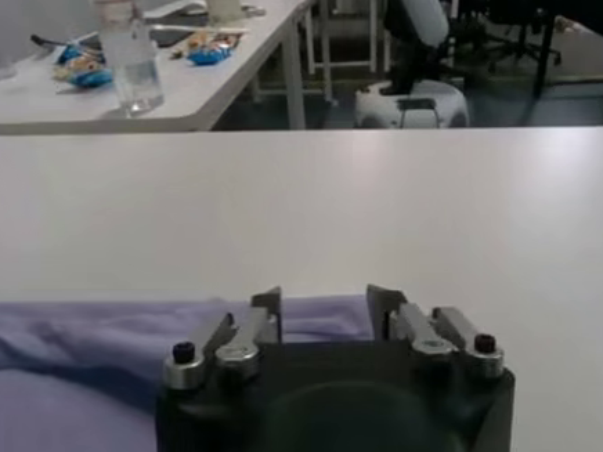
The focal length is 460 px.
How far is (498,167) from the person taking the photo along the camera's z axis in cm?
48.2

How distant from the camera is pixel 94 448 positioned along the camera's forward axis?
0.842 ft

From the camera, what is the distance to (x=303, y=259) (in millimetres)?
380

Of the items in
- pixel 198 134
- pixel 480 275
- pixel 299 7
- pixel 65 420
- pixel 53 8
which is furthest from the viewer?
pixel 53 8

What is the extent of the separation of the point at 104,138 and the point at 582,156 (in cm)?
61.0

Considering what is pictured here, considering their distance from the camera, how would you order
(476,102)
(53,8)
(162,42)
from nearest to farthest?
(162,42) < (53,8) < (476,102)

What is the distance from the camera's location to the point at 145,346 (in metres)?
0.30

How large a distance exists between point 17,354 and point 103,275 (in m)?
0.09

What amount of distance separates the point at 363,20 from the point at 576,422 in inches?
183.48

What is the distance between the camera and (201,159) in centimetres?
56.2

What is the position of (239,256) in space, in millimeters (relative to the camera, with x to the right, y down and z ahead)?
(-51, 26, 392)

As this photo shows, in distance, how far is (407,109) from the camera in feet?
6.97

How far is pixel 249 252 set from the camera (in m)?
0.40

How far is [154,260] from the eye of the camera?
15.77 inches

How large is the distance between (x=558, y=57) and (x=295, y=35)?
2.48 m

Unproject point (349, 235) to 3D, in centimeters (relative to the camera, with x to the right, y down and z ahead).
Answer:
(4.2, 0.9, 40.2)

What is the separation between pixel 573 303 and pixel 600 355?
0.155 feet

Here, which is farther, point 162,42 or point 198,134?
point 162,42

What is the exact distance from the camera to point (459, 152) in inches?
20.52

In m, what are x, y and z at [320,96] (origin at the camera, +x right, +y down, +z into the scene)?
(0.136, -0.921, 3.261)

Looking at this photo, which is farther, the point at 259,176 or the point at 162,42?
the point at 162,42

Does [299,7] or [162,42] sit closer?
[162,42]

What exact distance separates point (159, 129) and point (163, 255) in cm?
36.2
